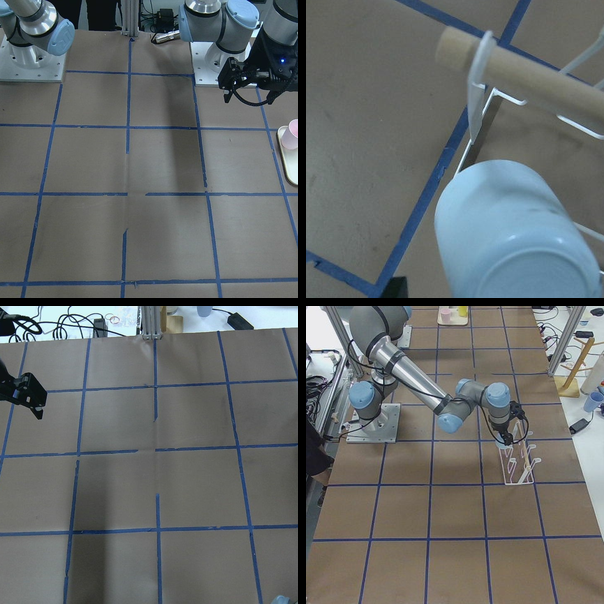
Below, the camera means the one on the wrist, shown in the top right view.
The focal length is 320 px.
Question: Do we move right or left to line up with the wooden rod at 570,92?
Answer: Right.

